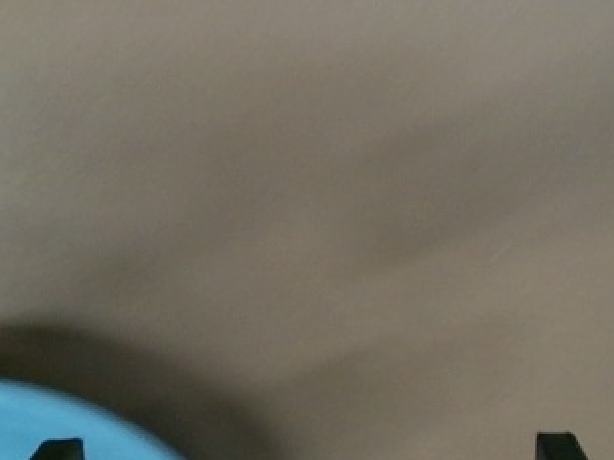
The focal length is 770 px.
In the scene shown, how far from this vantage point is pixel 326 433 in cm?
25.5

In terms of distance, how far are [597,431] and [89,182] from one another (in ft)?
0.593

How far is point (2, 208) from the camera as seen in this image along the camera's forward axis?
0.238 m

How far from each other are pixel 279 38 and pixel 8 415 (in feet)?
0.475

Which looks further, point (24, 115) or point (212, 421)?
point (212, 421)

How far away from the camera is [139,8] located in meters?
0.218

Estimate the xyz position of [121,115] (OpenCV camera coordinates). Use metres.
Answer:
(-0.054, -0.034, 0.227)

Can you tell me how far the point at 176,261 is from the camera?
9.44 inches

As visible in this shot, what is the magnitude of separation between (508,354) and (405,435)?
0.142 feet

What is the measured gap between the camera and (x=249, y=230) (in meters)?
0.235

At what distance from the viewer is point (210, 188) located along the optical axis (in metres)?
0.232

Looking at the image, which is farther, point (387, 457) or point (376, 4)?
point (387, 457)

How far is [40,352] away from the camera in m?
0.252

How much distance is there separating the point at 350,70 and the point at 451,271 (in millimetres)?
69

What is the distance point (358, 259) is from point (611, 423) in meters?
0.101

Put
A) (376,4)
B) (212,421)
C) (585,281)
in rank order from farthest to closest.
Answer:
(212,421)
(585,281)
(376,4)

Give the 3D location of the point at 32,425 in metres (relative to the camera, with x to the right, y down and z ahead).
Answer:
(-0.086, 0.061, 0.252)

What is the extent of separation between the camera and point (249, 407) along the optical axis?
0.833 feet

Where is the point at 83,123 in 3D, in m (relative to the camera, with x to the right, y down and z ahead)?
(-0.065, -0.032, 0.228)

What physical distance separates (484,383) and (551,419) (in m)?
0.026

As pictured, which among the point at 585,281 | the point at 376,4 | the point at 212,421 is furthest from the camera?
the point at 212,421

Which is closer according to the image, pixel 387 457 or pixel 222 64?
pixel 222 64

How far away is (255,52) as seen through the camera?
0.219 metres
